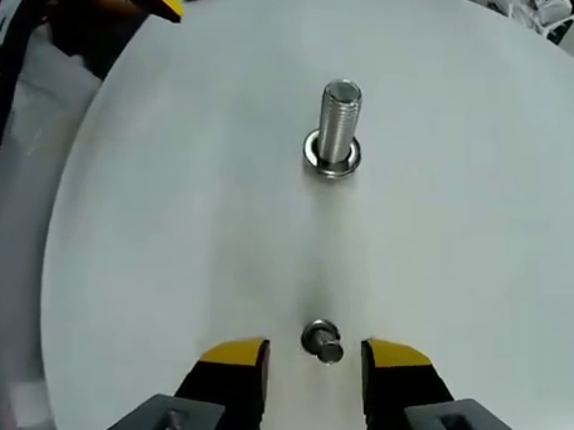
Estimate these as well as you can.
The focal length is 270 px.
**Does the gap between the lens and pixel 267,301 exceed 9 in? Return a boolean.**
false

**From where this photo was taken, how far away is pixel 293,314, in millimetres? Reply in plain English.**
Looking through the camera, pixel 293,314 is about 142 mm away.

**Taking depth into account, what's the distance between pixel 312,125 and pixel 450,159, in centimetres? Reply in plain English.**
A straight line from pixel 312,125 to pixel 450,159 would be 10.8 cm long.

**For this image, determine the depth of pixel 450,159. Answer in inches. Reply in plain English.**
From where the picture was taken, pixel 450,159 is about 6.8 in away.

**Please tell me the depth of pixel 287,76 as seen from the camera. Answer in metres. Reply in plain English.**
Measured from the camera, pixel 287,76 is 0.208 m away.

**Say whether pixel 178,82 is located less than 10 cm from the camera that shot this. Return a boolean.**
false

